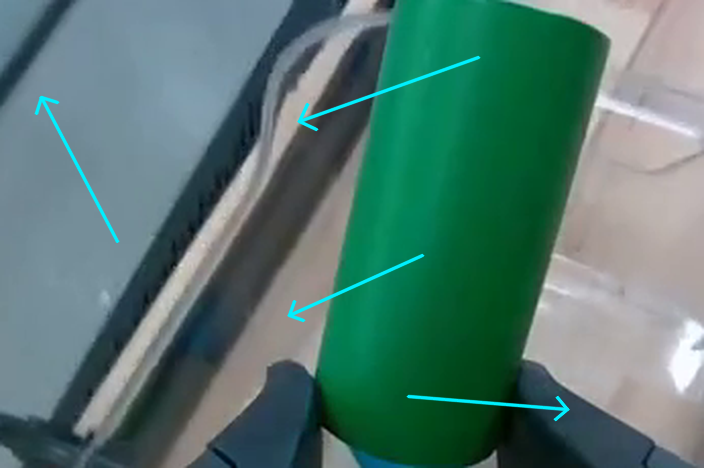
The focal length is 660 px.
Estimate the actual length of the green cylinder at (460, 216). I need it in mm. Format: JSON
{"answer_mm": 60}

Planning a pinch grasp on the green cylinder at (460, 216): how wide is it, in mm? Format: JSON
{"answer_mm": 28}

